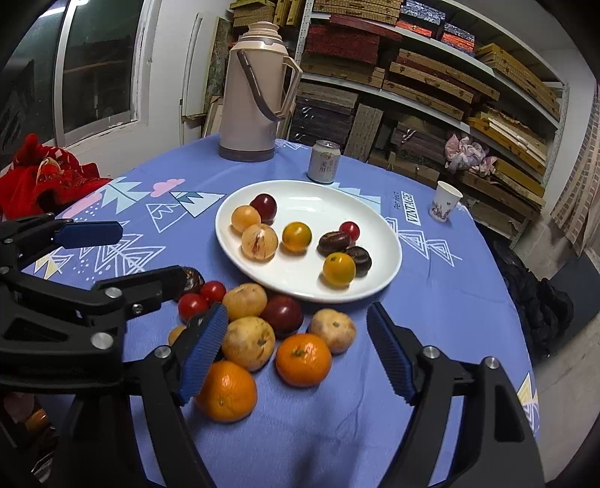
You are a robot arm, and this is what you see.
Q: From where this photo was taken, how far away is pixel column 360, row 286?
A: About 26.5 centimetres
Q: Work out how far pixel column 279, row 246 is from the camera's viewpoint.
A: About 30.6 centimetres
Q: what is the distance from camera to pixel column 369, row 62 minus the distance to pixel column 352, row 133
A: About -39.2 centimetres
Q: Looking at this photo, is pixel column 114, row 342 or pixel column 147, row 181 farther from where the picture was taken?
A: Pixel column 147, row 181
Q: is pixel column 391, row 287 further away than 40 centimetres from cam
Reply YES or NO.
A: NO
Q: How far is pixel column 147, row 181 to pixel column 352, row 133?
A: About 130.2 centimetres
